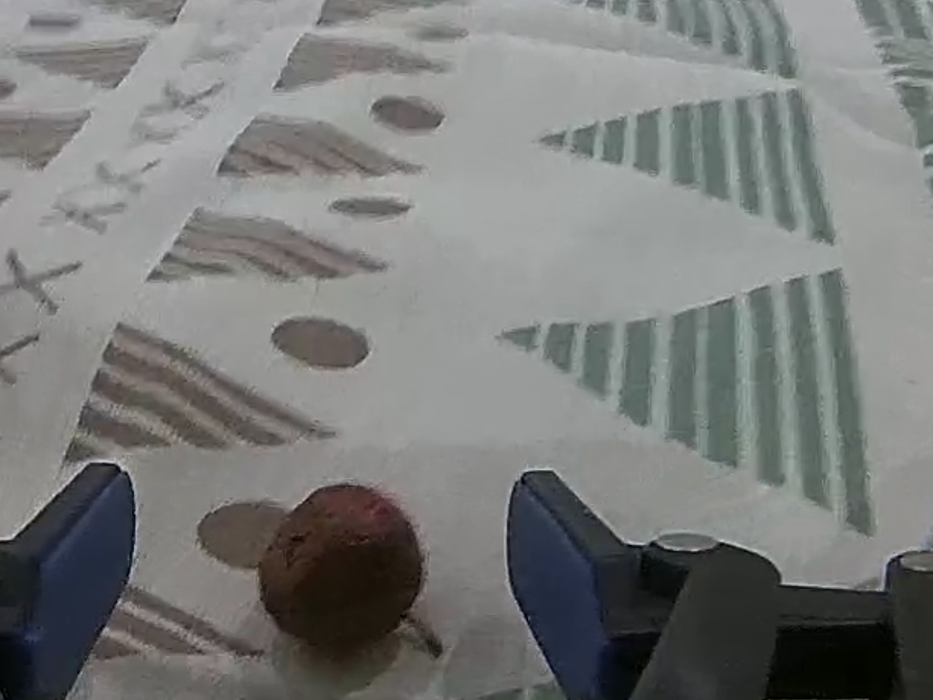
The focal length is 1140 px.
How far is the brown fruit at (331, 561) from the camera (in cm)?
16.8
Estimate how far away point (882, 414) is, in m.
0.197
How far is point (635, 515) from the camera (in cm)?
18.2
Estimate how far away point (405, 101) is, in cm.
30.1
